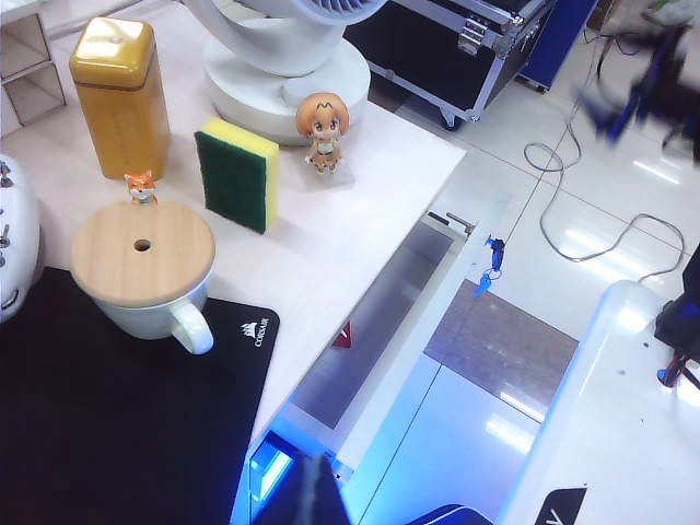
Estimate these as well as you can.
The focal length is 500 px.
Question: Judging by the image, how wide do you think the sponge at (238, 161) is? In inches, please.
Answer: 3.1

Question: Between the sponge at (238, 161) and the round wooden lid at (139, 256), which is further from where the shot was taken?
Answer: sponge

